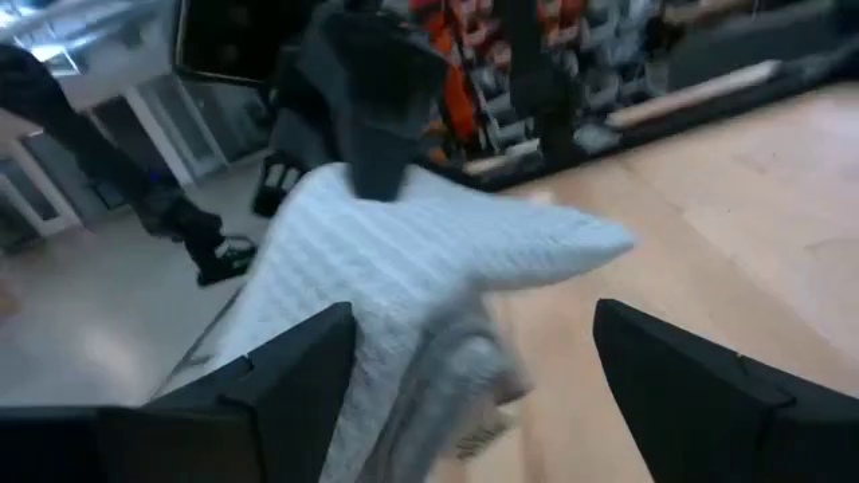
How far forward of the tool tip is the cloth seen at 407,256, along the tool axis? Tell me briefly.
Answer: The axial distance from the jaws to the cloth seen at 407,256 is 0.021 meters.
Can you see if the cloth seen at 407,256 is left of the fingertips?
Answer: Yes
